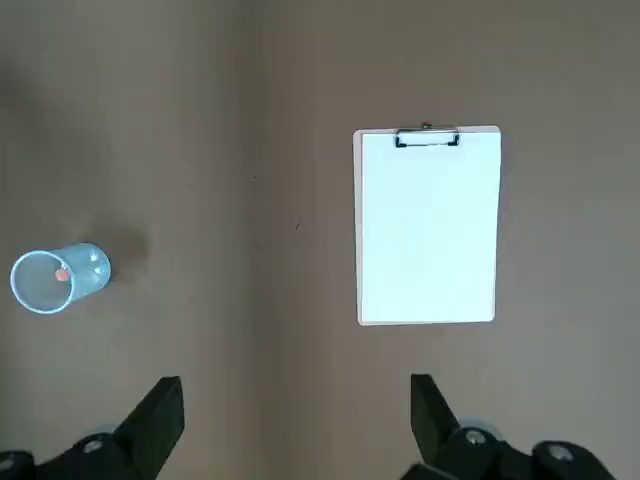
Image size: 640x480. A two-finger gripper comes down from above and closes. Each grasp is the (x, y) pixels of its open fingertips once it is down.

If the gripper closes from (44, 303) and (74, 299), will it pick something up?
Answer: No

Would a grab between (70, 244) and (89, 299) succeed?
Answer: Yes

